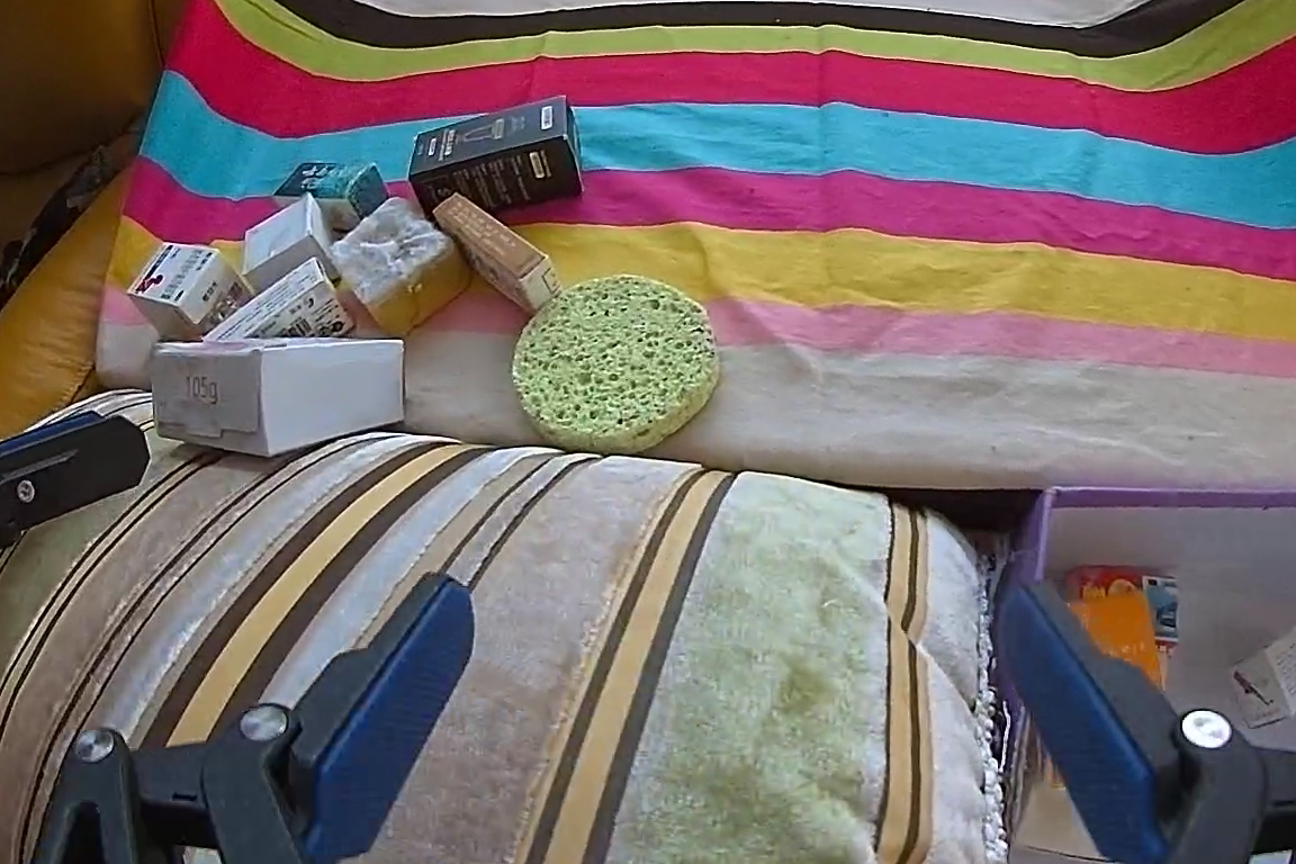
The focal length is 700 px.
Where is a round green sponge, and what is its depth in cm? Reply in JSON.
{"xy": [619, 363], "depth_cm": 25.7}
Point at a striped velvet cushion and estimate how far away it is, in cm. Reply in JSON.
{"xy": [617, 699], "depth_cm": 13.0}
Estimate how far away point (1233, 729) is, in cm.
6.2
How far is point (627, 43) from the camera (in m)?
0.430
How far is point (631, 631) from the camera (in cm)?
14.5
